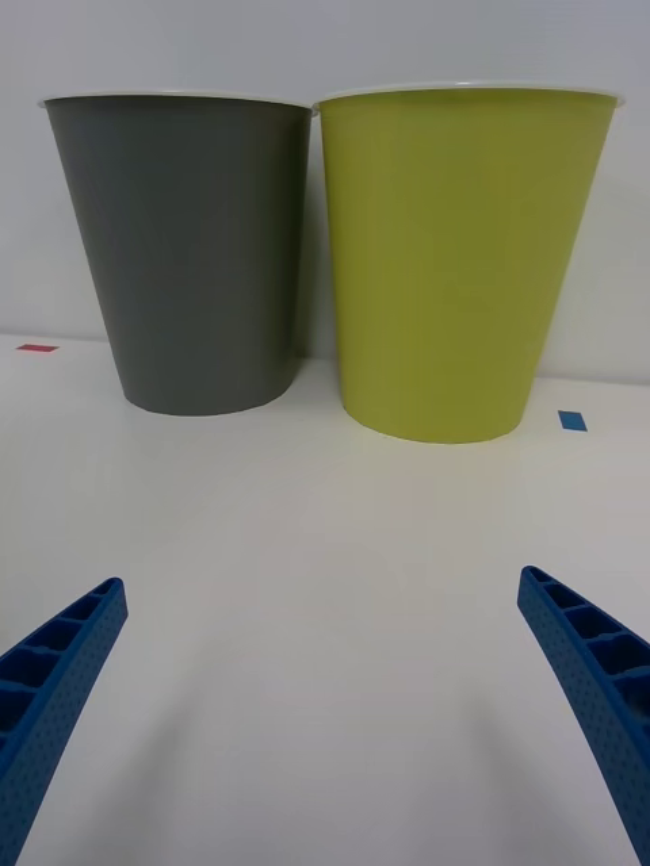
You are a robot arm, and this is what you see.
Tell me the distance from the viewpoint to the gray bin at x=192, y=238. Its depth is about 36.8 centimetres.
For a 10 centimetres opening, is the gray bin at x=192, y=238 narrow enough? no
